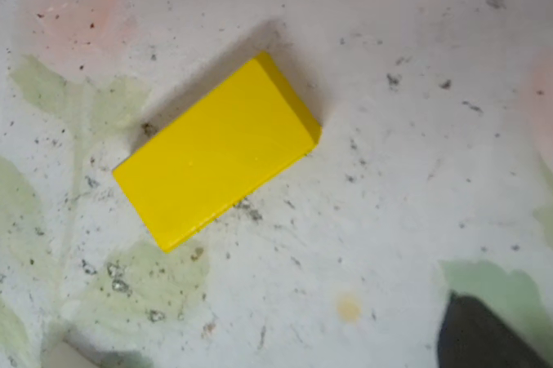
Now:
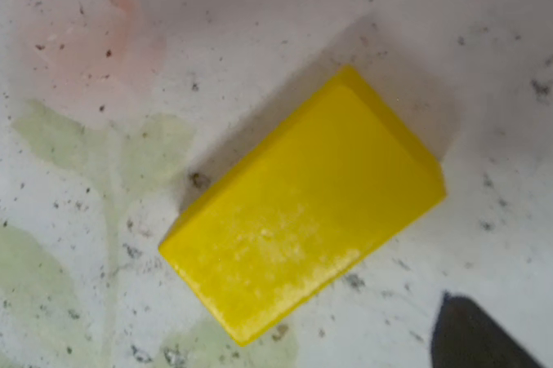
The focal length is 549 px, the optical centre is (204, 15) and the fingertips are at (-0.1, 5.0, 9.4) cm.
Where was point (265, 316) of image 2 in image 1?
[185, 229]
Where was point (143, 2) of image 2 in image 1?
out of view
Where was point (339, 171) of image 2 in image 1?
[249, 129]
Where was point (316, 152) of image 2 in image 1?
[235, 113]
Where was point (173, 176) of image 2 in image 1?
[129, 124]
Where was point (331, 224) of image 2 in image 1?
[238, 166]
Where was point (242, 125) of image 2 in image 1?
[184, 89]
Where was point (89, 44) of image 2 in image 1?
[78, 17]
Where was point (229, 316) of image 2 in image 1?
[158, 234]
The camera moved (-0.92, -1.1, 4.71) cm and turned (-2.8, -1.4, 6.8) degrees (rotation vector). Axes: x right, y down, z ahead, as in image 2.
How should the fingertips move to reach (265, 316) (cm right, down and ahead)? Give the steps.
In image 1: (185, 229)
Lens distortion: small
With the camera's turn undone = (185, 229) rotated by (2.8, 1.4, -6.8) degrees = (222, 199)
Disparity in y = 199 − 316 = -117 px
Pixels from centre = 199 − 15 = 184 px
Depth = (focal length × move down − pixels from centre × move ahead) ÷ disparity = (549 × (-1.1) − 184 × 4.71) ÷ (-117) = (-603.9 − 866.64) ÷ (-117) = -1470.54 ÷ (-117) = 12.6 cm
Right of the camera ≈ 1.4 cm
Down from the camera ≈ 6.4 cm
Offset = (right, down, depth) − fingertips = (1.4, 6.4, 12.6) − (-0.1, 5.0, 9.4) = (1.5, 1.4, 3.2) cm
Between the fingers? no
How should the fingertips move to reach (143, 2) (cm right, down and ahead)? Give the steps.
In image 1: out of view, so can't triangulate
Depth by eye ≈ 13.8 cm
Right of the camera = (x − centre x) × depth ÷ focal length = (143 − 204) × 13.8 ÷ 549 = -1.5 cm
Down from the camera = (y − centre y) × depth ÷ focal length = (2 − 15) × 13.8 ÷ 549 = -0.3 cm
Offset = (right, down, depth) − fingertips = (-1.5, -0.3, 13.8) − (-0.1, 5.0, 9.4) = (-1.4, -5.3, 4.4) cm
Between the fingers? no
